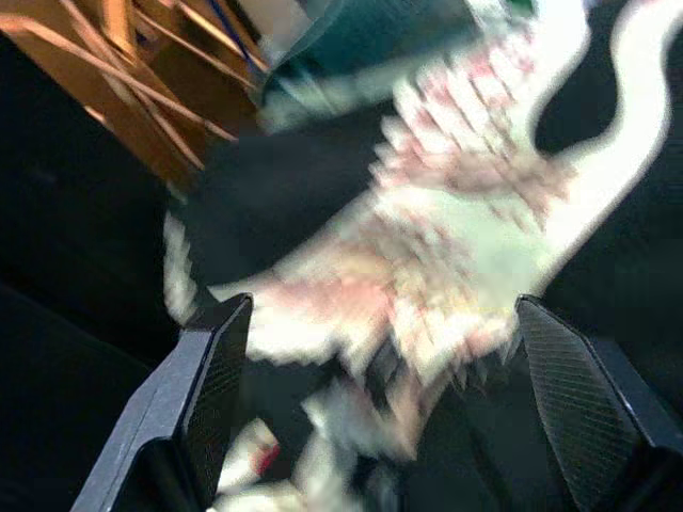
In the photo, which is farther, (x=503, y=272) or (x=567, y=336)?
(x=503, y=272)

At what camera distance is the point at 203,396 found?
0.075 metres

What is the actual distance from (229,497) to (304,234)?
0.363 feet

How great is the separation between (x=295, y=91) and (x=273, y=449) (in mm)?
148

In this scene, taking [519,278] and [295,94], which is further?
[295,94]

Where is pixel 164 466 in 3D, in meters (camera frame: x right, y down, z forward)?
(-0.028, 0.034, 0.066)

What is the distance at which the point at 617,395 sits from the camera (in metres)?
0.072

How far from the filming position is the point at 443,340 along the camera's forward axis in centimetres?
13.0

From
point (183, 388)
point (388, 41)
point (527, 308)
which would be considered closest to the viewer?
point (183, 388)

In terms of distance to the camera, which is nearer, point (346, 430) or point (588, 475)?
point (588, 475)

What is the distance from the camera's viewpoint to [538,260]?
11.9 cm

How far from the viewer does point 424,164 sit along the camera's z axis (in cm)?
14.7

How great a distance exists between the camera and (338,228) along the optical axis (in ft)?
0.538

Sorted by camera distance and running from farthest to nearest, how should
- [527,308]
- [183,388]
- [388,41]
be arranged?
[388,41], [527,308], [183,388]

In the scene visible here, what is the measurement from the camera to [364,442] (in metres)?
0.132

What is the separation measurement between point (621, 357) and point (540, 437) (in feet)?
0.141

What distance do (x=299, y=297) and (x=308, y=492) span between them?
2.67 inches

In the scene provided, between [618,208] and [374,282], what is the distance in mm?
75

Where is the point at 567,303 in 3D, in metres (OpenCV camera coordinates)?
(0.058, 0.014, 0.112)

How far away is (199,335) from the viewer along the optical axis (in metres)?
0.085

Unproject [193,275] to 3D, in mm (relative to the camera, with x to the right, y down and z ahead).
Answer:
(-72, 13, 209)

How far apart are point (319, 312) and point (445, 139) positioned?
0.074m

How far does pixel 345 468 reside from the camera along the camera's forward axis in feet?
0.460
